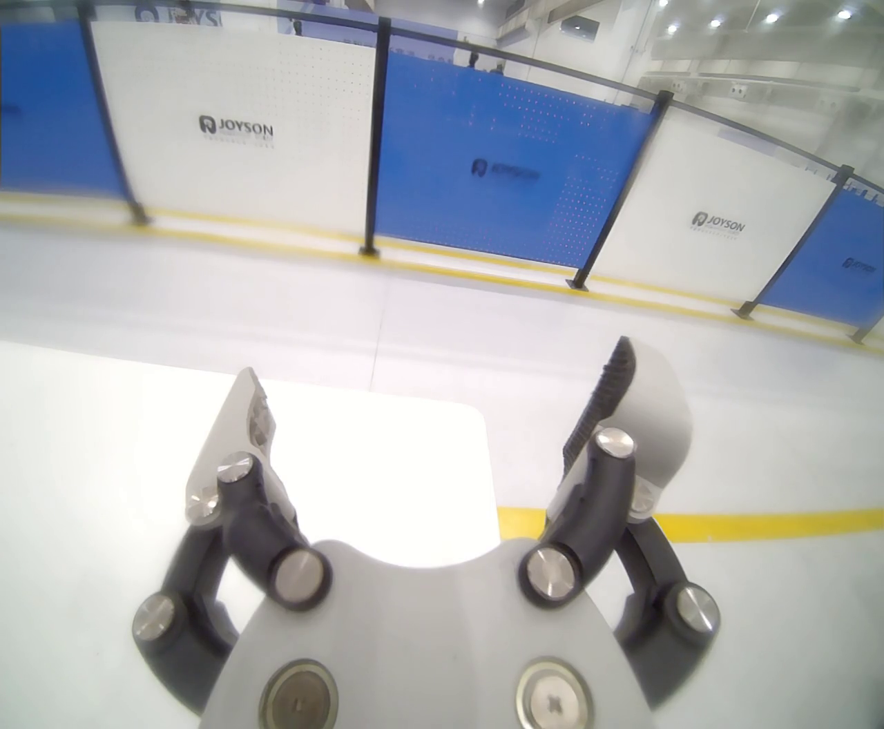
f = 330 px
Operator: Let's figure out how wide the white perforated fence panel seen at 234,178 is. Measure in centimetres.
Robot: 101 cm wide.
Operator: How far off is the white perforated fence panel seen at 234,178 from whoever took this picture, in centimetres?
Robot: I'd say 191 cm.
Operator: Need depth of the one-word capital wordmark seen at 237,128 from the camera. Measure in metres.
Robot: That's 1.74 m.
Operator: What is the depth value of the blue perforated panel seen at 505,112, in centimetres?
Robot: About 169 cm from the camera.
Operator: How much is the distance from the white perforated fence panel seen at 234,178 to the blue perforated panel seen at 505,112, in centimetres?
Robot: They're about 158 cm apart.
